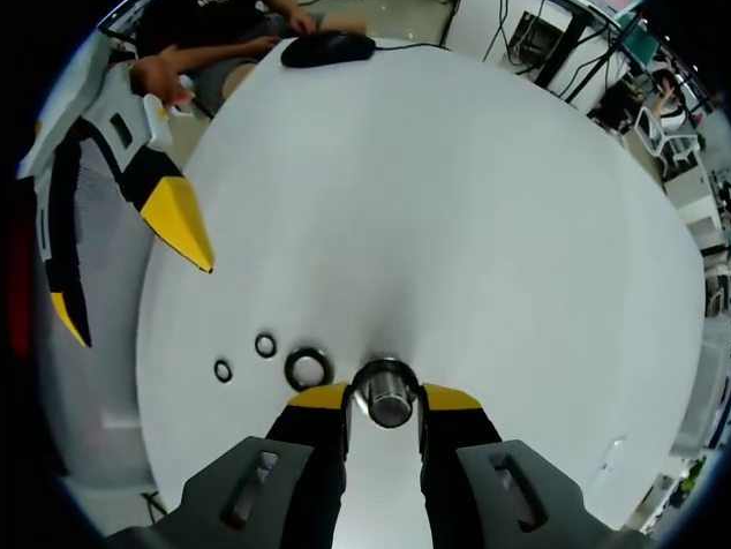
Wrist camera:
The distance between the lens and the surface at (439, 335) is 15.4 cm.
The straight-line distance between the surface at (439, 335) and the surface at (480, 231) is 8.0 cm.
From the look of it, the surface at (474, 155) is 17.3 cm from the camera.
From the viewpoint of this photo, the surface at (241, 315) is 16.1 cm away.
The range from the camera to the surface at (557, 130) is 17.8 cm.
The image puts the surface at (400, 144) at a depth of 17.6 cm.
